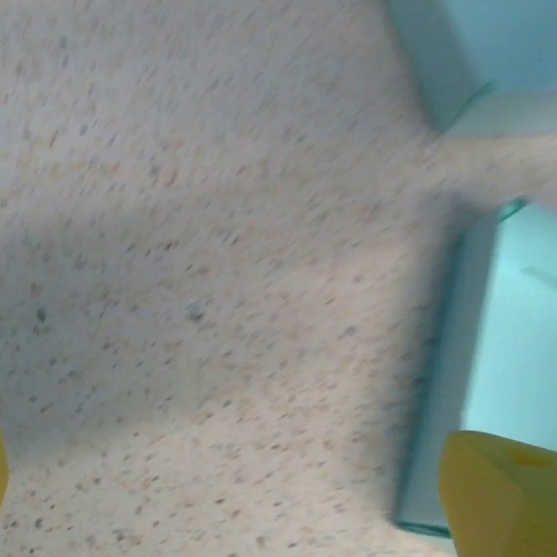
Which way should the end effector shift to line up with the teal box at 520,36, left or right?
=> Right
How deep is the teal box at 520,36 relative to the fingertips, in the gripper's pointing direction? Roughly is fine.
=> Roughly 0.23 m
